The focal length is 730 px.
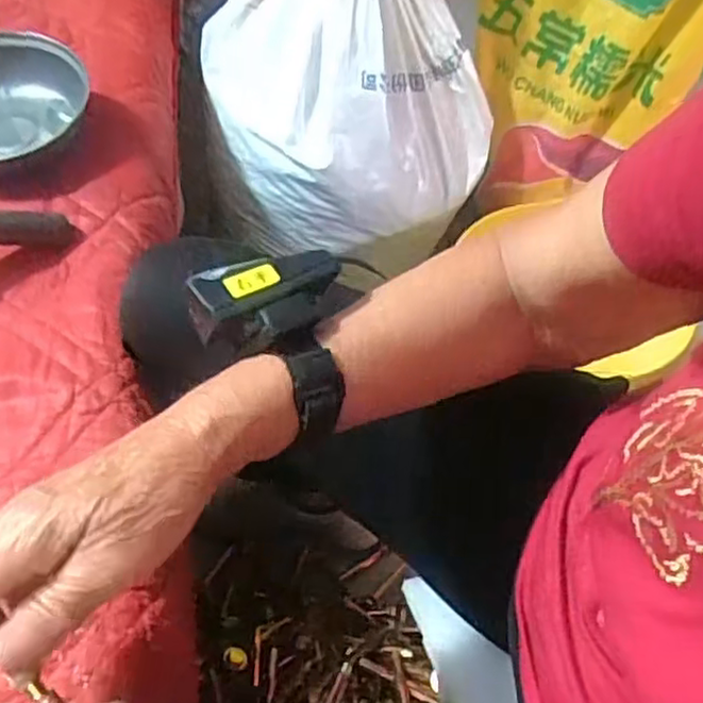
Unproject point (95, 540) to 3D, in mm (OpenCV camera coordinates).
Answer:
(-97, 72, 269)

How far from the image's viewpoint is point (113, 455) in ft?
0.96

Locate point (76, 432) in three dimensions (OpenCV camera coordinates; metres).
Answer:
(-0.169, 0.052, 0.444)

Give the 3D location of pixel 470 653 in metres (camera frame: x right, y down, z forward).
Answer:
(0.081, 0.207, 0.484)

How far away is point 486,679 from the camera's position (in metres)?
0.47

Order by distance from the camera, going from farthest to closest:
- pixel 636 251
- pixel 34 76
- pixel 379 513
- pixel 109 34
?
pixel 109 34 → pixel 34 76 → pixel 379 513 → pixel 636 251

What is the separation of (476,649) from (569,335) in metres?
0.23

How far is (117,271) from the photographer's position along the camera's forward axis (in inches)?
20.91

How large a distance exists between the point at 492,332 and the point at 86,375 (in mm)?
259

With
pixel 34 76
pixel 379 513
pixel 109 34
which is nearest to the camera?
pixel 379 513

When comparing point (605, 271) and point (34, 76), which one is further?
point (34, 76)

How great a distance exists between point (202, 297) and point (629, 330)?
21.2 centimetres

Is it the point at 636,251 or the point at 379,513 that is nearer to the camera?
the point at 636,251

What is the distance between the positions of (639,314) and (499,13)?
0.62m

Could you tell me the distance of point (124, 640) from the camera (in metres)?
0.37

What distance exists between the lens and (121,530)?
0.892ft

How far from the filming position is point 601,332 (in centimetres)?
38.1

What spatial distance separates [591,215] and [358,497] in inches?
9.85

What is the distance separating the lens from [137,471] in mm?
287

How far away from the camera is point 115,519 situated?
0.893 ft

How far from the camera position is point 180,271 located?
46.7 centimetres

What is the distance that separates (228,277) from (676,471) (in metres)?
0.21
